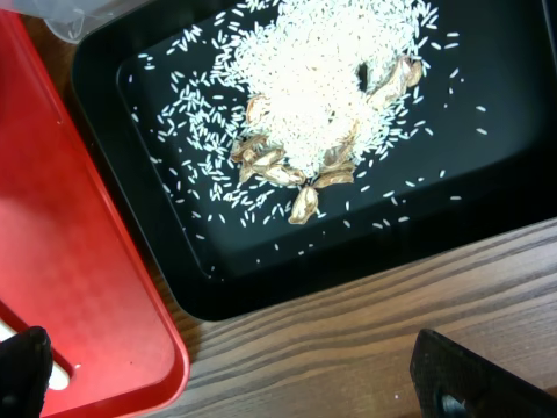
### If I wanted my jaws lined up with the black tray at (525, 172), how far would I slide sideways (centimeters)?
Right by 18.0 cm

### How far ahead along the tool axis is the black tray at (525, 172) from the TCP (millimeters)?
147 mm

